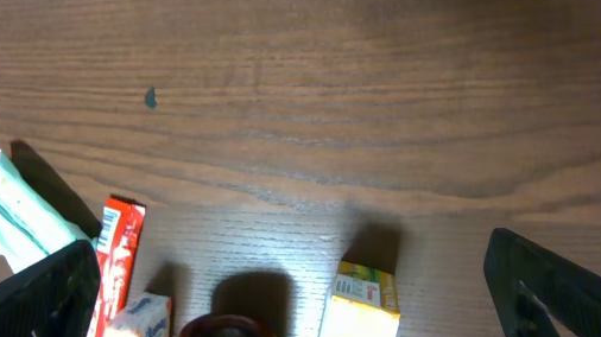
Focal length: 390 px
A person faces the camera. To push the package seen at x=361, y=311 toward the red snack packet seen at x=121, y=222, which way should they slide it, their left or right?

Right.

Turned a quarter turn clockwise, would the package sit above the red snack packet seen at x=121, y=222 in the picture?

No.

